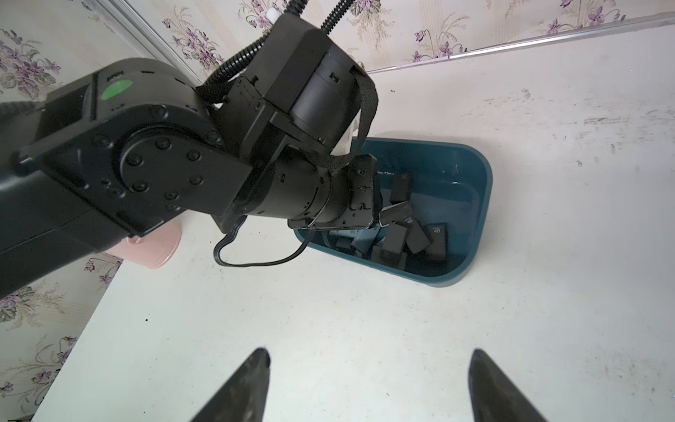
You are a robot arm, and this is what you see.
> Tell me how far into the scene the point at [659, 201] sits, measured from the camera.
Estimated at 27.7 centimeters.
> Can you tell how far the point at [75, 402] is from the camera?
53.4 centimeters or so.
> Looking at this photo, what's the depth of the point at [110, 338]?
I'd say 56.6 centimeters.
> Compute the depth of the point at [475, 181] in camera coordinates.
It's about 35.6 centimeters away.
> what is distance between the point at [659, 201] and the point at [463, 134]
Around 23.1 centimeters.
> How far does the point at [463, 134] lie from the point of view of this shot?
Looks like 42.1 centimeters.
